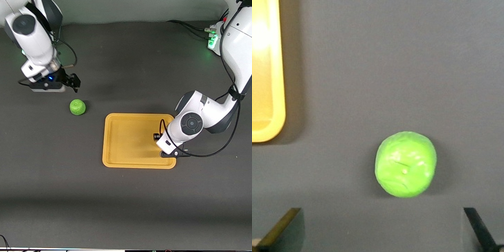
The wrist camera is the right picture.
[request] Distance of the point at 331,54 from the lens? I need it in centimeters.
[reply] 34.6 centimeters
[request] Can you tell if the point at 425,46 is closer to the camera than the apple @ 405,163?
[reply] no
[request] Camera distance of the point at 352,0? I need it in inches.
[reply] 13.2 inches
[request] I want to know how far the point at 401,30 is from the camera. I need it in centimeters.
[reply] 33.3 centimeters
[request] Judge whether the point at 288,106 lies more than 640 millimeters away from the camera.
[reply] no
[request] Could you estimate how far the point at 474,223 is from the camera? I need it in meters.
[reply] 0.126 meters
